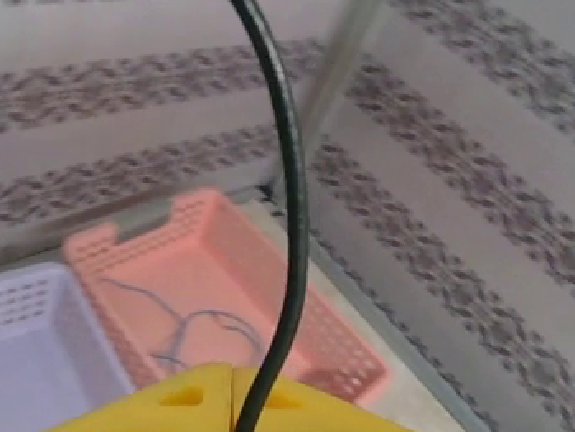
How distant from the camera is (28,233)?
0.698 meters

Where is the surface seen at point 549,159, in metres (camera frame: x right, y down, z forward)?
(0.269, -0.060, 0.690)

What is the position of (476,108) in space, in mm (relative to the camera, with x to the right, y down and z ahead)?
(208, -120, 730)

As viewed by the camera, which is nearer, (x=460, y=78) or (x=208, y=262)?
(x=460, y=78)

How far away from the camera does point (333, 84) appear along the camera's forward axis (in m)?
0.841

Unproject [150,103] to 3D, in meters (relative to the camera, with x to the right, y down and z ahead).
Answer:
(-0.147, -0.121, 0.680)

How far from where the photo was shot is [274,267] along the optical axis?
73.1 cm

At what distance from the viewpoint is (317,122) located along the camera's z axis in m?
0.879

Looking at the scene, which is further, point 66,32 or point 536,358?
point 536,358

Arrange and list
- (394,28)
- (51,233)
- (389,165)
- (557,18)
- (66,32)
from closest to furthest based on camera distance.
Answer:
(66,32) → (557,18) → (51,233) → (394,28) → (389,165)

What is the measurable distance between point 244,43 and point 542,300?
43.1 cm

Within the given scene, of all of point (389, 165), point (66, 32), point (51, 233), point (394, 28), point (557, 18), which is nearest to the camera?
point (66, 32)

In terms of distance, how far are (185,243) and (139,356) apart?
0.232 metres

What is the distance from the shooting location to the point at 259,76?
30.59 inches

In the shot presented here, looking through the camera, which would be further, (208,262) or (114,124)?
(208,262)

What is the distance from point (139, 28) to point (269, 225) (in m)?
0.371

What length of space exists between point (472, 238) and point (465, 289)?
2.64 inches

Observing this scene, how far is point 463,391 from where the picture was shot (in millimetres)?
846

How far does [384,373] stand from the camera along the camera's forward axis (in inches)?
25.99

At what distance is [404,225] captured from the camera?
33.24 inches

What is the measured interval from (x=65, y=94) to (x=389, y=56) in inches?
15.53

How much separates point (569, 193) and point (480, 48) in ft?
0.580

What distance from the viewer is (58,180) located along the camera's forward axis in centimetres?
67.0
